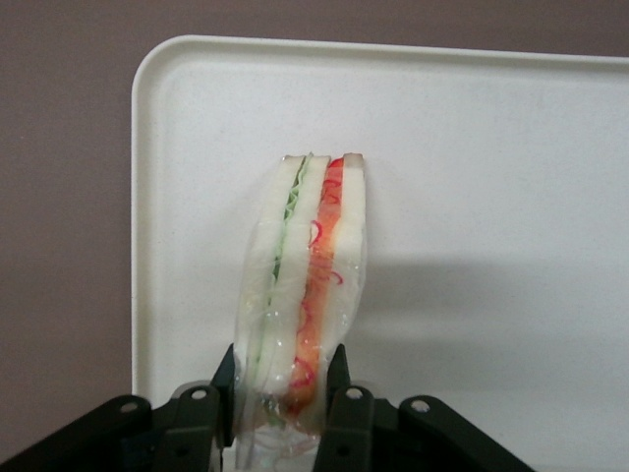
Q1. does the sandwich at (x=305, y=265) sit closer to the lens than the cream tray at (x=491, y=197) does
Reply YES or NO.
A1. YES

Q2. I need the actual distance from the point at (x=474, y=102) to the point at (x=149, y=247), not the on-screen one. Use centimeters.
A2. approx 21.0cm

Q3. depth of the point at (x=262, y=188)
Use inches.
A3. Roughly 8.9in from the viewpoint.

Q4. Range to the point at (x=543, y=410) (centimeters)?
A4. I'd say 23.9cm.

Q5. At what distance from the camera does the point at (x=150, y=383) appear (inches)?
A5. Depth: 9.3in.

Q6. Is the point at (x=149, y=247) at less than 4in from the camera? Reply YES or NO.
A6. NO

